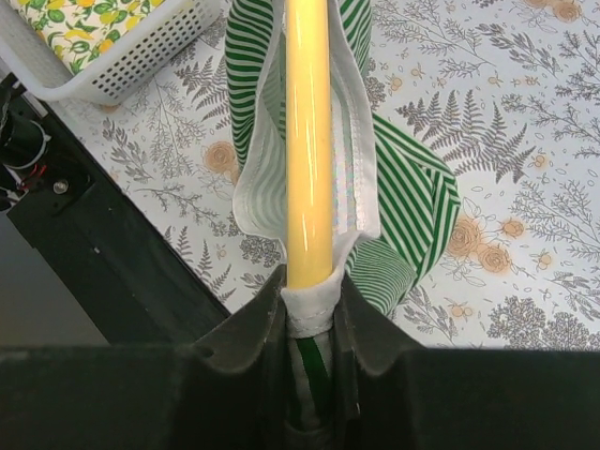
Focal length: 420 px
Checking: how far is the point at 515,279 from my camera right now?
about 43 cm
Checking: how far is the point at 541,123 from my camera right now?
about 45 cm
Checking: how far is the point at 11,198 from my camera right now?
about 55 cm
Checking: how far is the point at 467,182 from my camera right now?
about 45 cm
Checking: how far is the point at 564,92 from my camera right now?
about 45 cm
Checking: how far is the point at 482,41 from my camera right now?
about 48 cm
